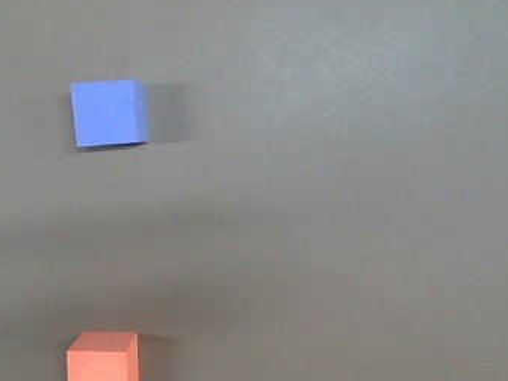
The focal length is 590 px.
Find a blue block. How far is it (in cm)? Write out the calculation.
Pixel: (108, 108)
Endpoints: (107, 82), (112, 144)
Apparent size = √((112 − 107)² + (144 − 82)²) = 62 px
Real size ≈ 5.8 cm
Distance from the camera = focal length × real size / apparent size = 590 × 5.8 / 62 = 55.2 cm
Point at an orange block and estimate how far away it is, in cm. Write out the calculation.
Pixel: (100, 357)
Endpoints: (67, 369), (138, 369)
Apparent size = 138 − 67 = 71 px
Real size ≈ 7.3 cm
Distance from the camera = focal length × real size / apparent size = 590 × 7.3 / 71 = 60.7 cm
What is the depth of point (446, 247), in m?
0.620
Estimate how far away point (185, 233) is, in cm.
63.1
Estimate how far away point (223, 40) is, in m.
0.596
